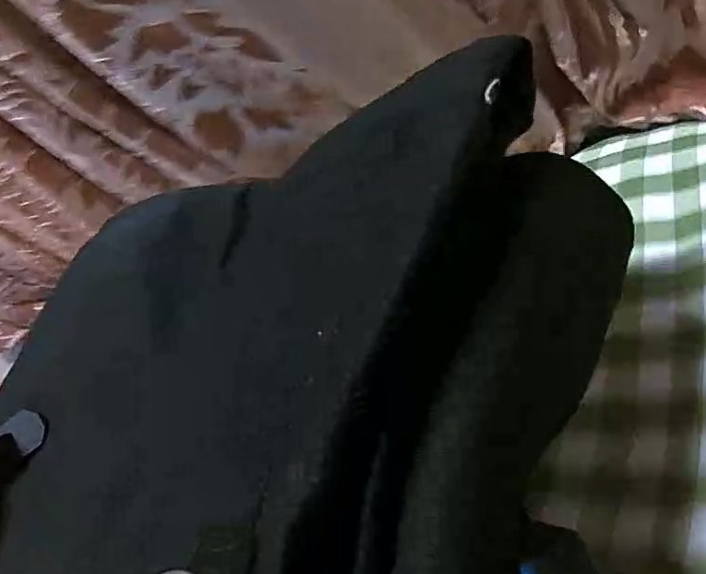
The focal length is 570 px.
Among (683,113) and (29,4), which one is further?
(29,4)

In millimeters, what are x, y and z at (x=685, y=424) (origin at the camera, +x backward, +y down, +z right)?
(-159, 43, 108)

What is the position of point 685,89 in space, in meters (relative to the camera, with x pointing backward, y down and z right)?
(-0.251, -0.109, 0.172)

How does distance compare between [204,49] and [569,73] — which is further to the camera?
[204,49]

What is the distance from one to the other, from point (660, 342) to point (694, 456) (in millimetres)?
48

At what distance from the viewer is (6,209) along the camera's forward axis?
58.2 centimetres

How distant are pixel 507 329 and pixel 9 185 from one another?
0.609m

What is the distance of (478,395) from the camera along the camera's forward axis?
0.094 metres

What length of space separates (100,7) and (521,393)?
333 mm

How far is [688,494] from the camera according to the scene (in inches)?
5.64

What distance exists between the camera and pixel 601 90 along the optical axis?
0.268 meters

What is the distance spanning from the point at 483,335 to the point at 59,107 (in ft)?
1.399

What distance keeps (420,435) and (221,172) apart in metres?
0.352

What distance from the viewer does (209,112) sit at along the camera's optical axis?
36.3 centimetres

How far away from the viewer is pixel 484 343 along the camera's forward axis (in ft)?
0.325

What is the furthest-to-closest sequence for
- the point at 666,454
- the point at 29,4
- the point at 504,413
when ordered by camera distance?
the point at 29,4, the point at 666,454, the point at 504,413

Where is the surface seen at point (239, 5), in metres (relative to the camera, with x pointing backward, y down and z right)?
(-0.277, -0.154, -0.062)

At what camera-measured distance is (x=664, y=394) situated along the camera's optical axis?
171 millimetres

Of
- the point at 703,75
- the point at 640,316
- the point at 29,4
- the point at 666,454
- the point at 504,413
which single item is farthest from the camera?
the point at 29,4

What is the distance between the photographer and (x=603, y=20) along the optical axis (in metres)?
0.240

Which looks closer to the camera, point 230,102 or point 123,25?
point 123,25

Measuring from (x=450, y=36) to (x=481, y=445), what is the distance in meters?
0.232

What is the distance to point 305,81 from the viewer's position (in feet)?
1.054
